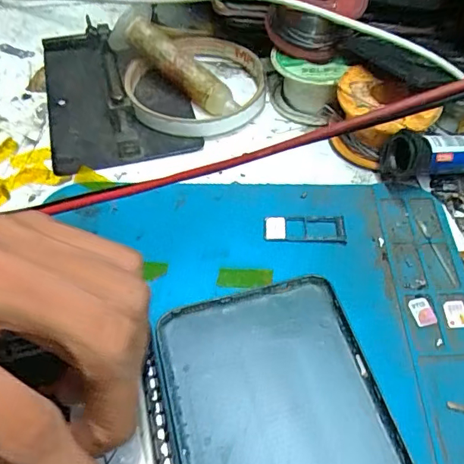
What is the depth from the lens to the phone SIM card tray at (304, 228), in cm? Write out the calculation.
Opposite edges: (264, 229), (344, 230)
True size parallel to the image plane ≈ 3.8 cm
Size in pixels = √((344 - 264)² + (230 - 229)²) = 80 px
Focal length ≈ 470 px
Distance = focal length · true size / size in pixels = 470 · 3.8 / 80 = 22.3 cm
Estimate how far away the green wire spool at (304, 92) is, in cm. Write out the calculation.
Opposite edges: (272, 66), (348, 66)
True size parallel to the image plane ≈ 4.4 cm
Size in pixels = 348 - 272 = 76 px
Distance = focal length · true size / size in pixels = 470 · 4.4 / 76 = 27.2 cm
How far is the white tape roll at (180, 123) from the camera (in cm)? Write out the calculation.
Opposite edges: (123, 86), (266, 86)
True size parallel to the image plane ≈ 8.5 cm
Size in pixels = 266 - 123 = 143 px
Distance = focal length · true size / size in pixels = 470 · 8.5 / 143 = 27.9 cm
